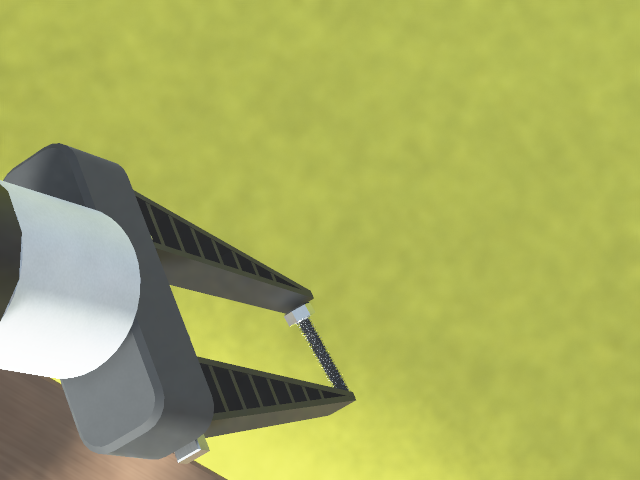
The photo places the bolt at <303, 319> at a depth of 63.8 centimetres.
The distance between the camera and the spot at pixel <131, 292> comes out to 49.3 centimetres.
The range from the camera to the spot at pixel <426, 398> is 185.3 centimetres.
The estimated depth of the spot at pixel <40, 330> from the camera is 46.5 centimetres.
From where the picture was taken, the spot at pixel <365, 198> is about 188.9 centimetres away.
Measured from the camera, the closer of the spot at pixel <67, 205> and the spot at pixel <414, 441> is the spot at pixel <67, 205>.
